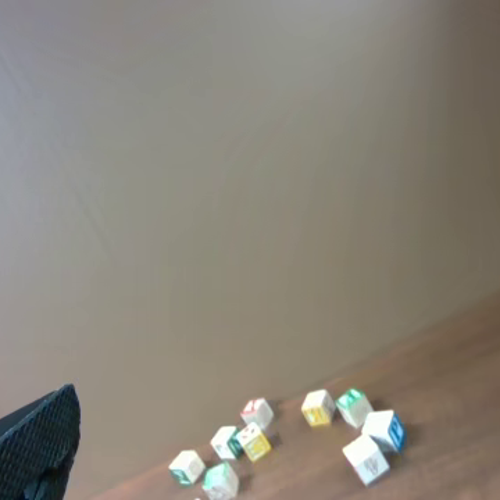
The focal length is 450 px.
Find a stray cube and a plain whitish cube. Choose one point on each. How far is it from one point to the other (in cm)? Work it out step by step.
Stray cube: at (318, 407), depth ≈ 56.4 cm
Plain whitish cube: at (382, 428), depth ≈ 46.3 cm
Gap across the image ≈ 6.3 cm
Depth gap = 56.4 - 46.3 = 10.1 cm
Distance = √(gap across the image² + depth gap²) = √(6.3² + 10.1²) = 11.9 cm
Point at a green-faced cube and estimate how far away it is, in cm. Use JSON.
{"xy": [354, 407], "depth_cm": 52.7}
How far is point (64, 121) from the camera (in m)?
0.594
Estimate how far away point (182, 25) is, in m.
0.580
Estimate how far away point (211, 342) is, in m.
0.656
